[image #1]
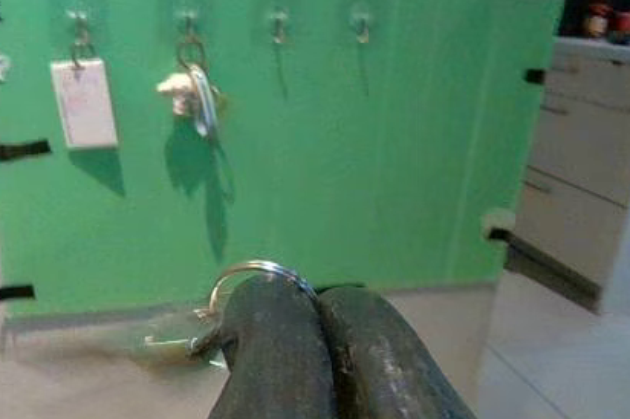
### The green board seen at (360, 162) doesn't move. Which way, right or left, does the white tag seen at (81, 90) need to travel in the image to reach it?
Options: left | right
right

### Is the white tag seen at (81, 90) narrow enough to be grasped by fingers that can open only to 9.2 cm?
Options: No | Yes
Yes

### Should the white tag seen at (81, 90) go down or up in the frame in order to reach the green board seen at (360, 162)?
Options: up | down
down

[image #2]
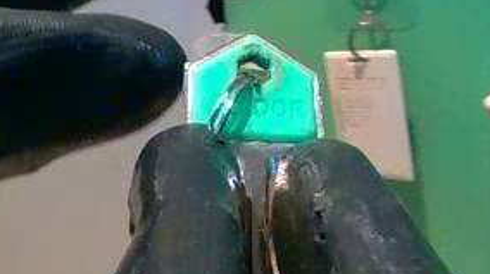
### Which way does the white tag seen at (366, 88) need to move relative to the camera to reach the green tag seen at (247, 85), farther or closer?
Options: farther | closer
closer

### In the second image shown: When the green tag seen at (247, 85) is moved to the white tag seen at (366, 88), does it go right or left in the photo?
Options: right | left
right

